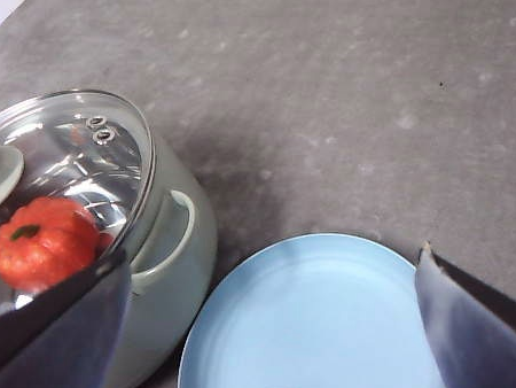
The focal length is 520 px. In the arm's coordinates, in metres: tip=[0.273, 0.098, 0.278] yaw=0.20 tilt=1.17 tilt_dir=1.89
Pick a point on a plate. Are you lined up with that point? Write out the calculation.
Plate: at (317, 338)
Spot straight below the gripper: below the image
Gap right in the image ≈ -0.034 m
Gap up in the image ≈ 0.105 m
Image right, in the arm's axes = (cos(yaw), sin(yaw)) = (cos(0.20), sin(0.20)) = (0.980, 0.199)
Image up, in the arm's axes = (-sin(yaw), cos(yaw)) = (-0.199, 0.980)
Move = gap right × image right + gap up × image up = -0.034 × (0.980, 0.199) + 0.105 × (-0.199, 0.980) = (-0.054, 0.096) m
New position = tip + move = (0.273, 0.098) + (-0.054, 0.096) = (0.219, 0.194) m
Distance to move = √((-0.054)² + 0.096²) = 0.110 m
Lined up (within 0.02 m)? 0.110 ≥ 0.02, so no
